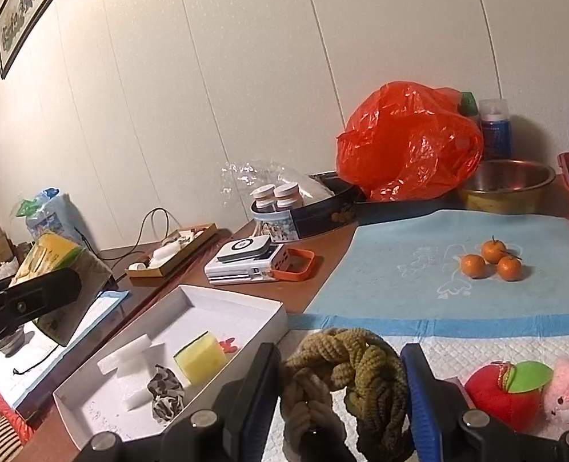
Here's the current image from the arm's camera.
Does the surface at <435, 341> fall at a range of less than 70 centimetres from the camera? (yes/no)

Yes.

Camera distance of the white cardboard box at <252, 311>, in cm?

~49 centimetres.

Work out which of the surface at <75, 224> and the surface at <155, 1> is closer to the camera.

The surface at <155, 1>.

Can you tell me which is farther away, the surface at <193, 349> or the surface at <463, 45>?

The surface at <463, 45>.

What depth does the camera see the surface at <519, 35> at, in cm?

~55 centimetres.

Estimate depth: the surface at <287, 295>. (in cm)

~54 centimetres.

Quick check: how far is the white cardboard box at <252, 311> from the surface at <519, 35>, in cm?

~77 centimetres.

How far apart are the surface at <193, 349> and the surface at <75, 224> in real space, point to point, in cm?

~167 centimetres.

